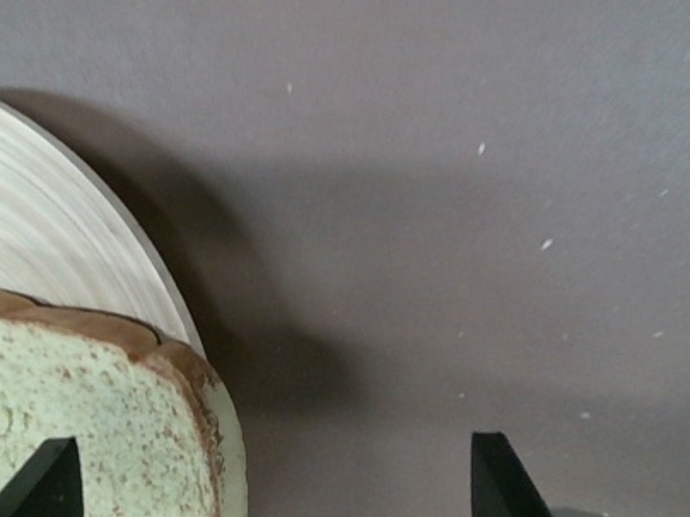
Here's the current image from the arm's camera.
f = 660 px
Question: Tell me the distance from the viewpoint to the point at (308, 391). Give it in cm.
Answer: About 26.8 cm.

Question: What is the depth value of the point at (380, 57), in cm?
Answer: About 24.1 cm.

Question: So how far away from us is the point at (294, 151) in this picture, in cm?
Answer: About 25.4 cm.

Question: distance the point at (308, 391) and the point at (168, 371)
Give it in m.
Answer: About 0.066 m.

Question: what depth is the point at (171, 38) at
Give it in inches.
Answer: About 10.1 in.

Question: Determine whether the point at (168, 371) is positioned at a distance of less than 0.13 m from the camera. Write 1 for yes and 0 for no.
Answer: 0

